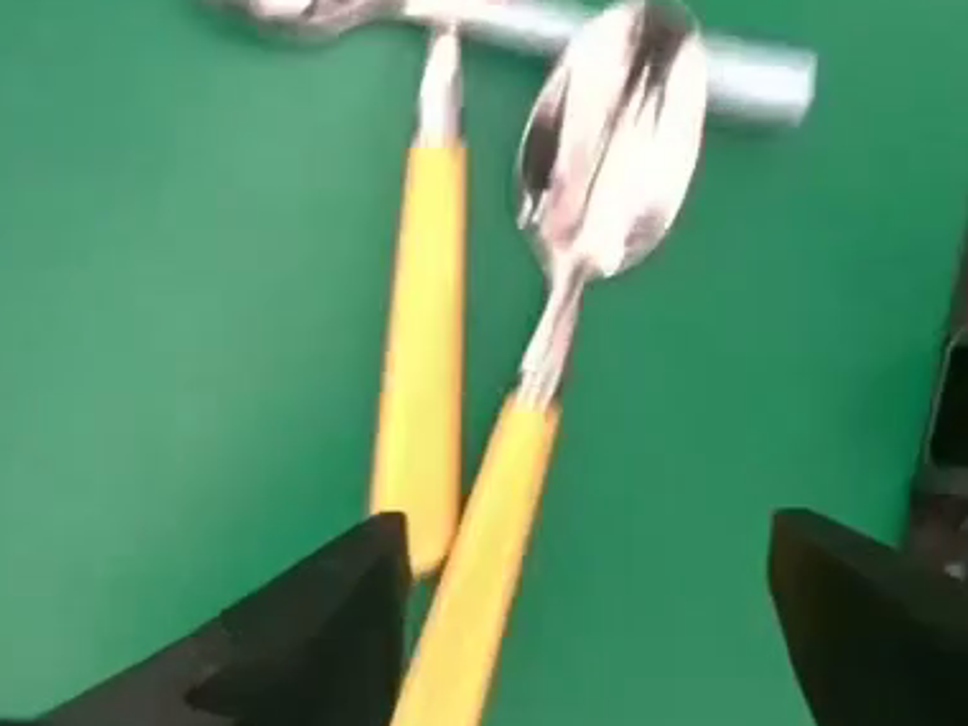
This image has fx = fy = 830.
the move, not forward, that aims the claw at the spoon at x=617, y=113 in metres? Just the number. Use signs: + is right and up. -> (0.015, 0.055)
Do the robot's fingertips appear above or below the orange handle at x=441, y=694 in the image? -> above
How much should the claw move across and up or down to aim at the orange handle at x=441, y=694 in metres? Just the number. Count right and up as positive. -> (-0.025, -0.064)
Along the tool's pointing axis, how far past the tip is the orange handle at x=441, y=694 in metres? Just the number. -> 0.051
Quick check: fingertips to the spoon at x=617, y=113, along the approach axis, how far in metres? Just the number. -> 0.107
